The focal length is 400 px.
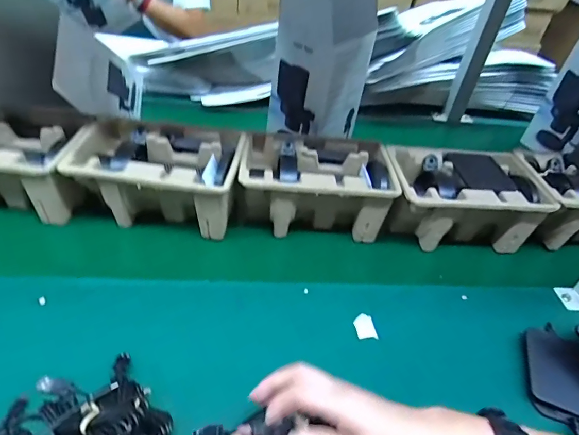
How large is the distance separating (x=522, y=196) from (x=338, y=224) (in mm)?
268

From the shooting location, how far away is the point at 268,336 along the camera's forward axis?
569 millimetres

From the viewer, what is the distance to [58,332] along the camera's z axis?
534 mm

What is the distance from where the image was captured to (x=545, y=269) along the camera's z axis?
2.079ft

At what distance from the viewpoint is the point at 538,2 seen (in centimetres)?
219.5

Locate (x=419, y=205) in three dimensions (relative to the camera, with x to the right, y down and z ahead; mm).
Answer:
(180, -17, 552)

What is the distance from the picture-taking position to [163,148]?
1.958 feet

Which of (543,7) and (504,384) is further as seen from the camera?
(543,7)

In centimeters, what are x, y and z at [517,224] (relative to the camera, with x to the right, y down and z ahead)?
(33.9, 1.0, 59.5)

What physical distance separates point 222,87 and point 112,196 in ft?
1.569

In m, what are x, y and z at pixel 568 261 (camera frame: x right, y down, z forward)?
(0.447, 0.071, 0.641)

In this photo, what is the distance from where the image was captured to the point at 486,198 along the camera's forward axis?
569 millimetres

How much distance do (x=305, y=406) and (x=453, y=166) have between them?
45.8cm

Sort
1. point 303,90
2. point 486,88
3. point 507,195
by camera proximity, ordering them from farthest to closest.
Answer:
point 486,88
point 303,90
point 507,195

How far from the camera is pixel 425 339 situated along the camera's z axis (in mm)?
568

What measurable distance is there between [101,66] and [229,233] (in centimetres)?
32.4

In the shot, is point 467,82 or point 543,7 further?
point 543,7

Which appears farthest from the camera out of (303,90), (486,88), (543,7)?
(543,7)

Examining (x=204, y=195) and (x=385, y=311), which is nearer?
(x=204, y=195)

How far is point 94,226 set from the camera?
60.1 cm

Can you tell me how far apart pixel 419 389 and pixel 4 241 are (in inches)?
25.35

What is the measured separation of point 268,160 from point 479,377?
434 mm

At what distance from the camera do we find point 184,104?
0.887 meters
